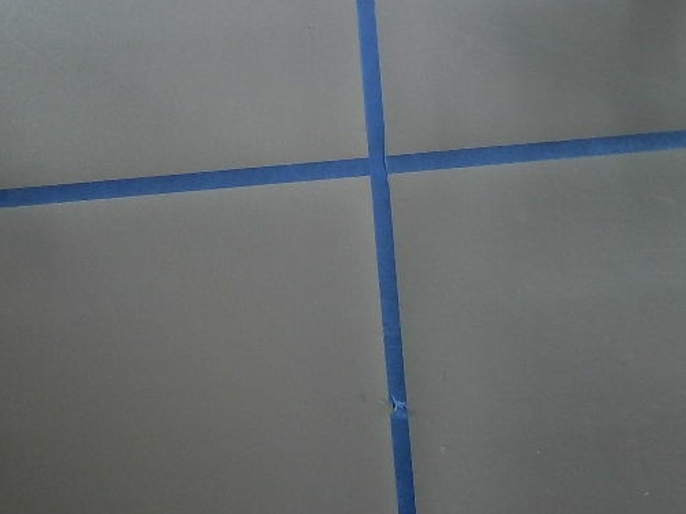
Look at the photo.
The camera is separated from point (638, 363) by 14.1 inches.
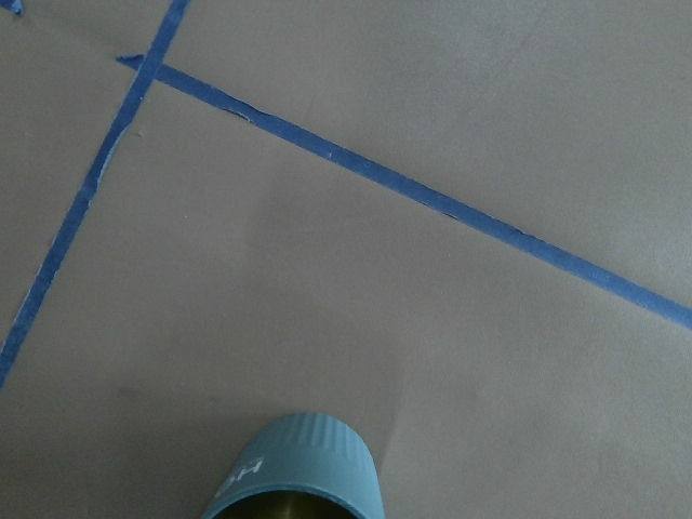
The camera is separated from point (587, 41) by 11.0 inches.
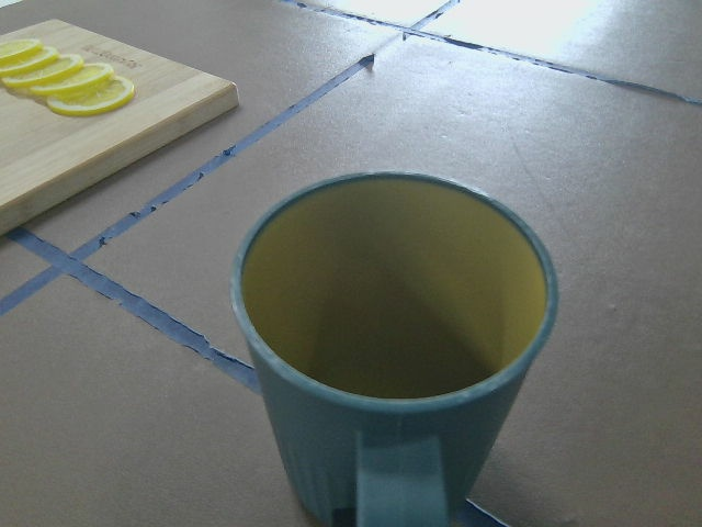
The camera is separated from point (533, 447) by 7.8 inches.
